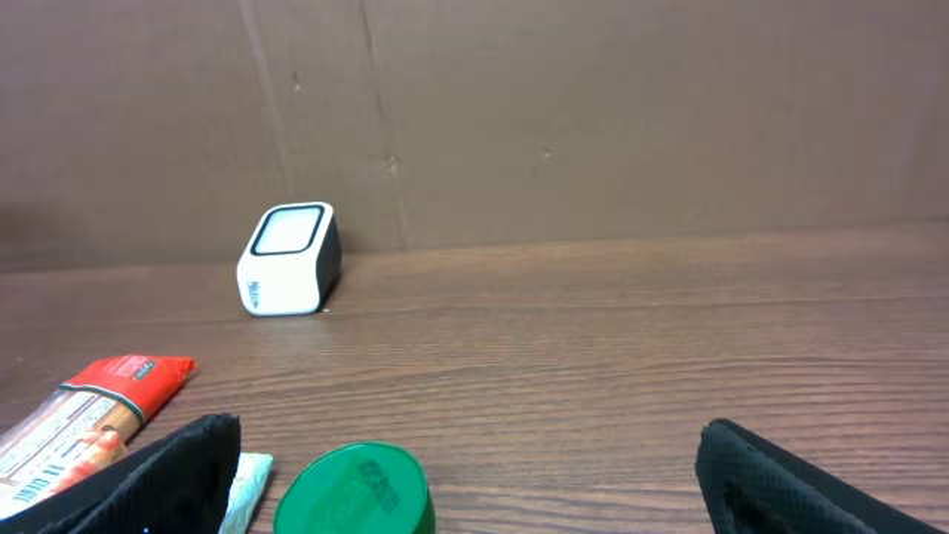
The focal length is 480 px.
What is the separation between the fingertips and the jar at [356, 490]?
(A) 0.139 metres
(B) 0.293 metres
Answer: A
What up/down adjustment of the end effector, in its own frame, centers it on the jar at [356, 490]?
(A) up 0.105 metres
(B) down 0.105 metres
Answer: B
